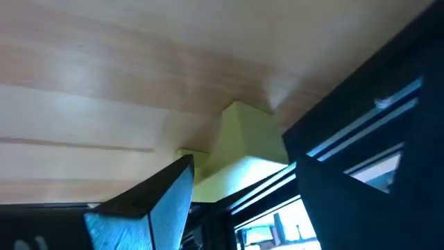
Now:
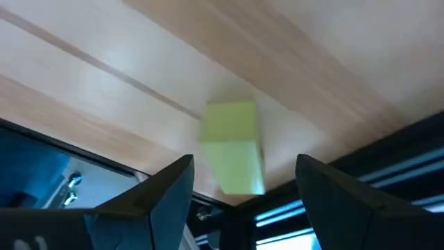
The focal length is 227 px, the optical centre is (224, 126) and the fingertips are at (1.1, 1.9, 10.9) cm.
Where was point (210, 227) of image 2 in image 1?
[193, 225]
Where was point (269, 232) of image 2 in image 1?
[244, 216]
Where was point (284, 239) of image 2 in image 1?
[258, 218]
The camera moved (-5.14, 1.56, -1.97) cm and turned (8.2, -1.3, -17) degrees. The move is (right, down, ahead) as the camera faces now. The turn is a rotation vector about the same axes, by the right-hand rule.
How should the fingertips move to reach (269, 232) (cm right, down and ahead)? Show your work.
Match in image 1: (244, 216)
Lens distortion: small
With the camera's turn undone = (244, 216) rotated by (-8.2, 1.3, 17) degrees = (217, 259)
Parallax in x = 217 − 269 = -52 px
Pixels from centre = 217 − 224 = -7 px
Depth = (focal length × move right − pixels from centre × move ahead) ÷ parallax = (227 × (-5.14) − (-7) × (-1.97)) ÷ (-52) = (-1166.78 − 13.79) ÷ (-52) = -1180.57 ÷ (-52) = 22.7 cm
Right of the camera = (x − centre x) × depth ÷ focal length = (269 − 224) × 22.7 ÷ 227 = 4.5 cm
Down from the camera = (y − centre y) × depth ÷ focal length = (232 − 126) × 22.7 ÷ 227 = 10.6 cm
Offset = (right, down, depth) − fingertips = (4.5, 10.6, 22.7) − (1.1, 1.9, 10.9) = (3.4, 8.7, 11.8) cm
Is that point where the fingertips would close? no
